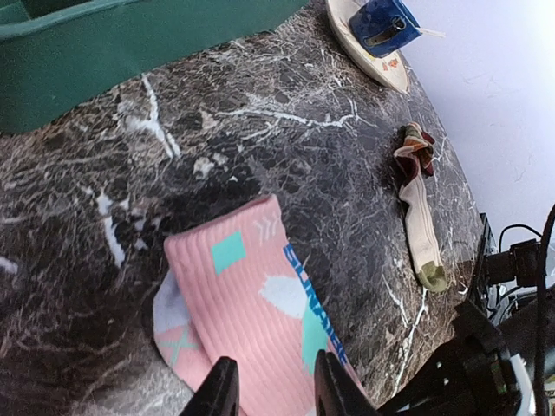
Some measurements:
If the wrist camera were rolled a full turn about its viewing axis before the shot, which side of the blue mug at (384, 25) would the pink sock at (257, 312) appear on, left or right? left
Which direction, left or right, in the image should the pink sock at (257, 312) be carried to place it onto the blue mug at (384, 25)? right
